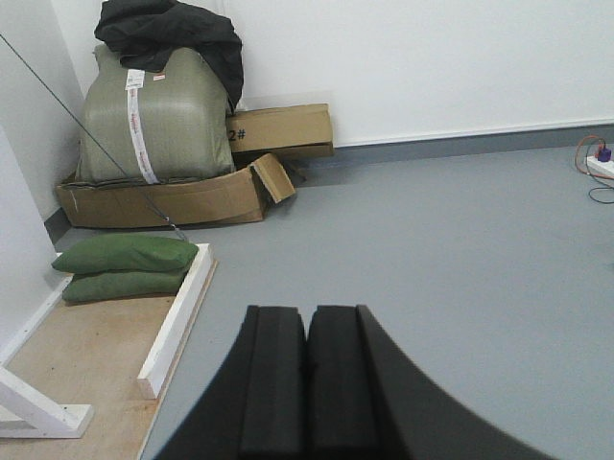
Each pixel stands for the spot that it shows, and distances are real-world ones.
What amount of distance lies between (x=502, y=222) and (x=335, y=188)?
77.9 centimetres

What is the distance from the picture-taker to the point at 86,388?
131.3 cm

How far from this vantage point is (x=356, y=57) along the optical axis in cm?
224.6

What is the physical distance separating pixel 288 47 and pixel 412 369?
2298 millimetres

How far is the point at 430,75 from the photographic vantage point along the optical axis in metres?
2.258

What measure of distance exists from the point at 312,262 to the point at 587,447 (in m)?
0.989

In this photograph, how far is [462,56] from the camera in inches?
86.77

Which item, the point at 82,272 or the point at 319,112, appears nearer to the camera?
the point at 82,272

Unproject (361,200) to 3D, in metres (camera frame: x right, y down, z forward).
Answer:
(0.243, -0.064, 2.140)

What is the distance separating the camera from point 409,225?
6.255 feet

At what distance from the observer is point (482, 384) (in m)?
1.190

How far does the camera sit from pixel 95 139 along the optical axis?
1.888m

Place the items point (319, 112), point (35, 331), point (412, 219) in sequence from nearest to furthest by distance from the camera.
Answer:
point (35, 331)
point (412, 219)
point (319, 112)

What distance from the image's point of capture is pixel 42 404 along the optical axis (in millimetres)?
1140

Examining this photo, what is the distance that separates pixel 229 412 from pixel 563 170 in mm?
2392

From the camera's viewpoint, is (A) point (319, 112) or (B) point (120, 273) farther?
(A) point (319, 112)

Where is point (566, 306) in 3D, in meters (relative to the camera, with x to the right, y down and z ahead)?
(0.754, 0.266, 1.399)

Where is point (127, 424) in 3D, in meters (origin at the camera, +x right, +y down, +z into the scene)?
(-0.447, 0.521, 1.193)

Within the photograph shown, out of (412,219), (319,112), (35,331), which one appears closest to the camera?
(35,331)

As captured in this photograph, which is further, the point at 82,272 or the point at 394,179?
the point at 394,179

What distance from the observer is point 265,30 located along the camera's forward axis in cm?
221.8

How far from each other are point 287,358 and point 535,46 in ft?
7.979

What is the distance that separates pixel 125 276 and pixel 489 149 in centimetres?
180.4
